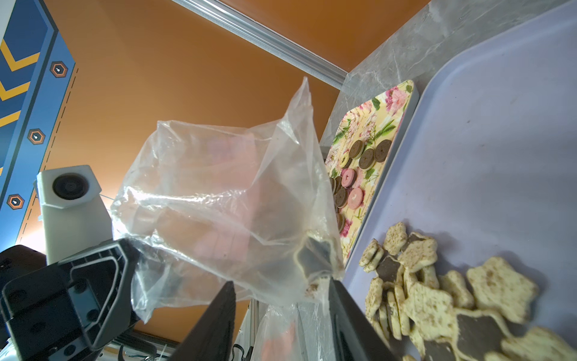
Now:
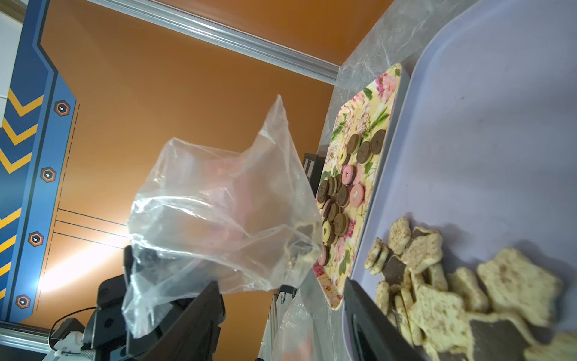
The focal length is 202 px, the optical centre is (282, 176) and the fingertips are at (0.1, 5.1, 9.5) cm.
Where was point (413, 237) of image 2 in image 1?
[409, 241]
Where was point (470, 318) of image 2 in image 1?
[458, 312]
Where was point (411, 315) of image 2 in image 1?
[404, 307]
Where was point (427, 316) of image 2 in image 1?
[419, 310]
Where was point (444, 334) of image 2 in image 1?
[432, 326]
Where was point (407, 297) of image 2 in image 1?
[400, 293]
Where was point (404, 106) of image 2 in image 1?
[411, 122]
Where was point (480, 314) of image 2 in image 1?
[466, 310]
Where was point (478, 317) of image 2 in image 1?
[465, 312]
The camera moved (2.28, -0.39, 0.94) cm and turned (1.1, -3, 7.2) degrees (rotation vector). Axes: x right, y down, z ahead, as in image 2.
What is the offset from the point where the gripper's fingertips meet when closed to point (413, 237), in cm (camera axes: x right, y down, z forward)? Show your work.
Match in image 1: (409, 241)
Lens distortion: small
Corrected for the turn = (409, 241) rotated by (-1.1, 3, -7.2) degrees = (433, 230)
Parallax in x = 433 − 413 = 20 px
Pixels from centre = 433 − 282 = 151 px
Depth = (focal length × move right − pixels from centre × move ahead) / parallax = (202 × 2.28 − 151 × 0.94) / 20 = (460.56 − 141.94) / 20 = 318.62 / 20 = 15.9 cm
Right of the camera ≈ 10.4 cm
Down from the camera ≈ 4.5 cm
Offset = (right, down, depth) − fingertips = (10.4, 4.5, 15.9) − (0.1, 5.1, 9.5) = (10.3, -0.6, 6.4) cm
Would closing now pinch that exact spot? no
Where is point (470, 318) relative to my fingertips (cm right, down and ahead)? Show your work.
Match in image 1: (458, 312)
Lens distortion: small
Corrected for the turn = (458, 312) rotated by (-1.1, 3, -7.2) degrees = (497, 300)
Parallax in x = 497 − 470 = 27 px
Pixels from centre = 497 − 282 = 215 px
Depth = (focal length × move right − pixels from centre × move ahead) / parallax = (202 × 2.28 − 215 × 0.94) / 27 = (460.56 − 202.1) / 27 = 258.46 / 27 = 9.6 cm
Right of the camera ≈ 9.0 cm
Down from the camera ≈ 6.3 cm
Offset = (right, down, depth) − fingertips = (9.0, 6.3, 9.6) − (0.1, 5.1, 9.5) = (8.9, 1.2, 0.1) cm
Would closing now pinch that exact spot? no
